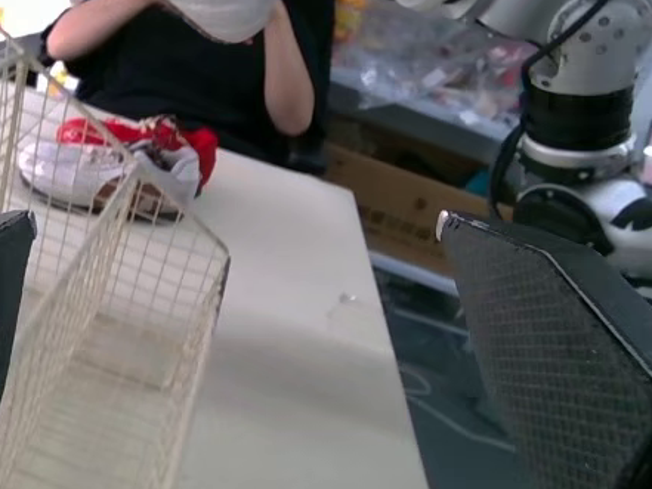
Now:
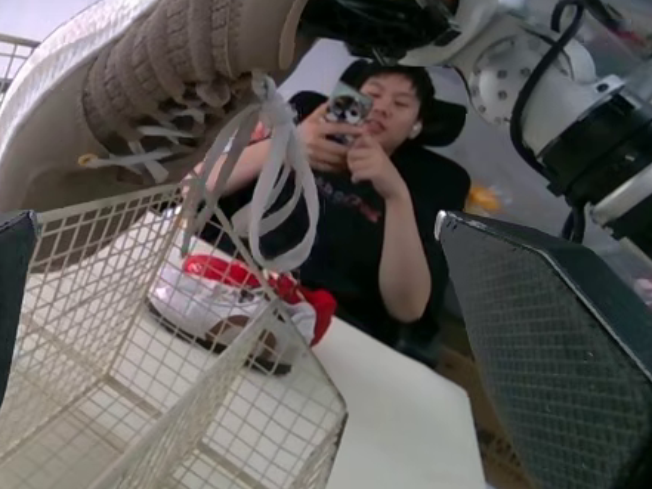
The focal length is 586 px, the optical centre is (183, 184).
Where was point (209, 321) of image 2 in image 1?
[94, 187]
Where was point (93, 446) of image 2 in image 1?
out of view
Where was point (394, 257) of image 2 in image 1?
[277, 77]
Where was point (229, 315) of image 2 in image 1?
[112, 177]
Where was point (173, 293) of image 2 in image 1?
[55, 168]
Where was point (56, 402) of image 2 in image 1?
out of view
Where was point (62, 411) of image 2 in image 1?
out of view
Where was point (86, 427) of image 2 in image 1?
out of view
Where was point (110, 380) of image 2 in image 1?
out of view
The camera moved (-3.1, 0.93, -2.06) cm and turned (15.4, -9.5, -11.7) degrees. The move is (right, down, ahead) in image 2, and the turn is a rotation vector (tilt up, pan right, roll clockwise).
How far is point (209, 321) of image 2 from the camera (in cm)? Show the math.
In image 1: (94, 187)
Lens distortion: small
Corrected for the turn = (94, 187) rotated by (-15.4, 9.5, 11.7) degrees = (175, 338)
Shift in x = 175 - 209 = -34 px
Pixels from centre = 175 - 183 = -8 px
Depth = (focal length × move right - pixels from centre × move ahead) / shift = (586 × (-3.1) - (-8) × (-2.06)) / (-34) = (-1816.6 - 16.48) / (-34) = -1833.08 / (-34) = 53.9 cm
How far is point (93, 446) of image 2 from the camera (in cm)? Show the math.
In image 1: out of view, so can't triangulate
Depth ≈ 37.0 cm
